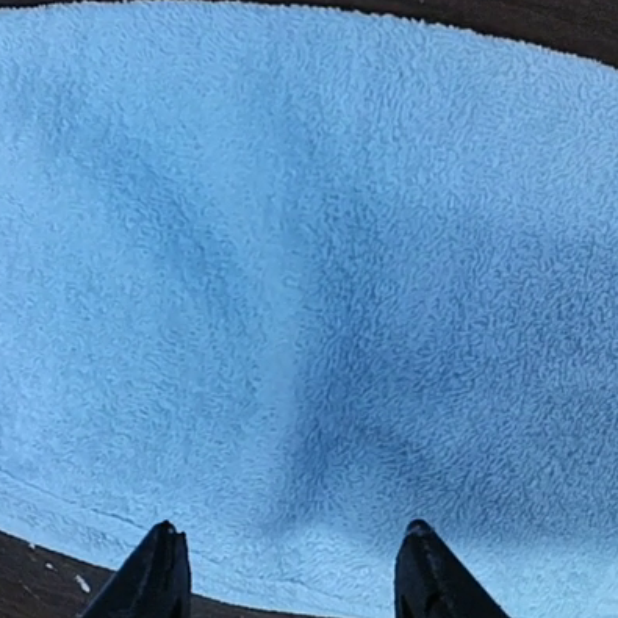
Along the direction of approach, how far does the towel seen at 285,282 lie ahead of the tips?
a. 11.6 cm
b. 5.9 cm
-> b. 5.9 cm
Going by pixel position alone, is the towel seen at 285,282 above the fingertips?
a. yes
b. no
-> a. yes
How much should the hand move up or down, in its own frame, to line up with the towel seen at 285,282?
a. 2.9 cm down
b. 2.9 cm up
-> b. 2.9 cm up
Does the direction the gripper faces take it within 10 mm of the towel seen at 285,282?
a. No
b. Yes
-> a. No
